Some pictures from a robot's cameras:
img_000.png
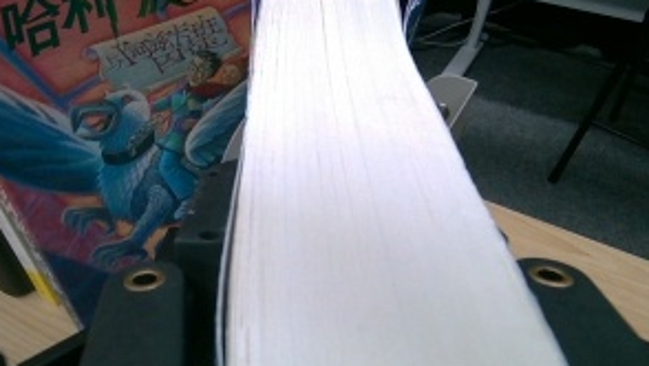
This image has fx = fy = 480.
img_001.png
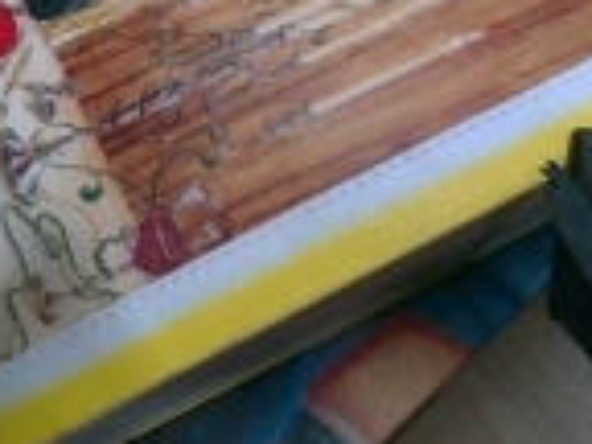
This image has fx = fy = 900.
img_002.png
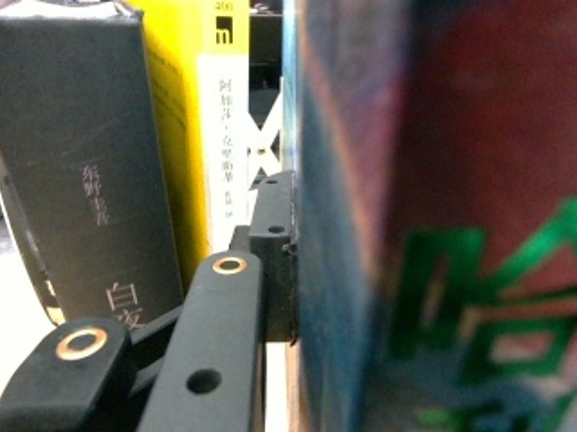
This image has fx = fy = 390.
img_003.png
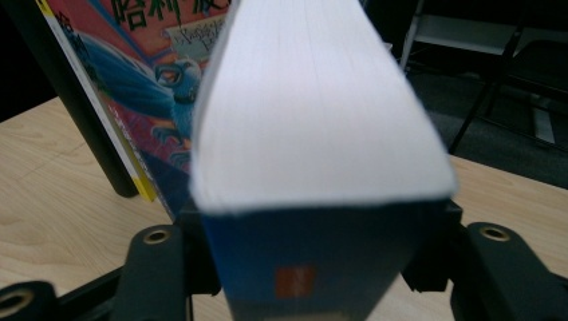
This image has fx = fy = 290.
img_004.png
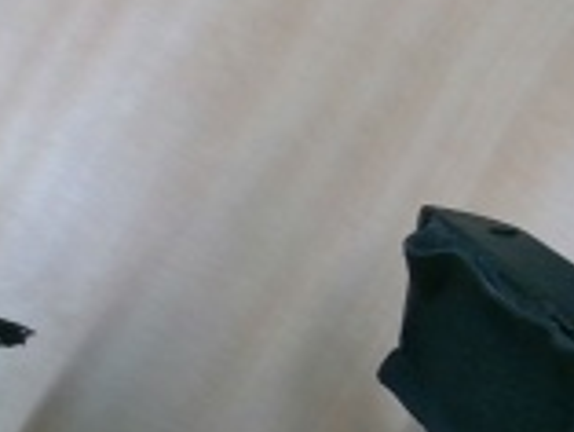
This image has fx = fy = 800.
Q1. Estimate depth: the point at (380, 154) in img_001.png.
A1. roughly 0.110 m

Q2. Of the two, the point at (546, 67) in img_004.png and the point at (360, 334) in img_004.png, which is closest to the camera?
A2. the point at (360, 334) in img_004.png

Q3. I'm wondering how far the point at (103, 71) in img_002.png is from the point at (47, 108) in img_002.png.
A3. roughly 0.016 m

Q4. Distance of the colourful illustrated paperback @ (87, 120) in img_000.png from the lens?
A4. roughly 0.214 m

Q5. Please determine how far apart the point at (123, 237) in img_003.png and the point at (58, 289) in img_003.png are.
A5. roughly 0.066 m

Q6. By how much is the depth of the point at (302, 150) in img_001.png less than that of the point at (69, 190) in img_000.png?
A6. 0.104 m

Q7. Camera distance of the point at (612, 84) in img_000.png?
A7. roughly 1.283 m

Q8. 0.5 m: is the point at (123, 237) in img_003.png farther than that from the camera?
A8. no

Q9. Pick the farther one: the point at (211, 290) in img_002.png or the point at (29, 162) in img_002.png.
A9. the point at (29, 162) in img_002.png

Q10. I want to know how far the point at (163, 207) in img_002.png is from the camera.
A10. roughly 0.126 m

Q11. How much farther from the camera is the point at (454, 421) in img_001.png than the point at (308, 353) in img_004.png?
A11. 0.044 m

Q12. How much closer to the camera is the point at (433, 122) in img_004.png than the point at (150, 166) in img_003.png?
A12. 0.101 m

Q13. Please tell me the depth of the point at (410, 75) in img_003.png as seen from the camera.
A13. roughly 1.904 m

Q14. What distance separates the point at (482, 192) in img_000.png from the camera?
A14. roughly 1.370 m

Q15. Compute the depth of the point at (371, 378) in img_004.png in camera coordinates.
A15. roughly 0.120 m

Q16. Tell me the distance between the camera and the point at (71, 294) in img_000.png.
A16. roughly 0.231 m

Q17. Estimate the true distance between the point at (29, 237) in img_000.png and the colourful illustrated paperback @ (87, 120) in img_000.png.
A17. roughly 0.059 m

